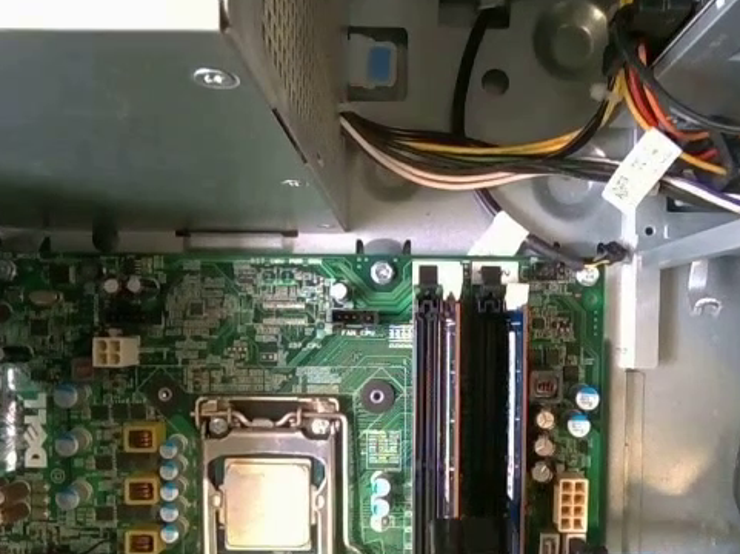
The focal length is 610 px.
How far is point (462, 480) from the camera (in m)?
0.21
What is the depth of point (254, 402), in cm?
21.2
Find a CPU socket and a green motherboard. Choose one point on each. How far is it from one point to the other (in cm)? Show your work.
CPU socket: at (274, 448), depth ≈ 21.0 cm
Green motherboard: at (99, 385), depth ≈ 21.3 cm
Offset across the image ≈ 6.6 cm
Depth offset = 21.3 - 21.0 = 0.3 cm
Total distance = sqrt(offset across the image^2 + depth offset^2) = sqrt(6.6^2 + 0.3^2) = 6.6 cm
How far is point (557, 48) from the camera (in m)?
0.22
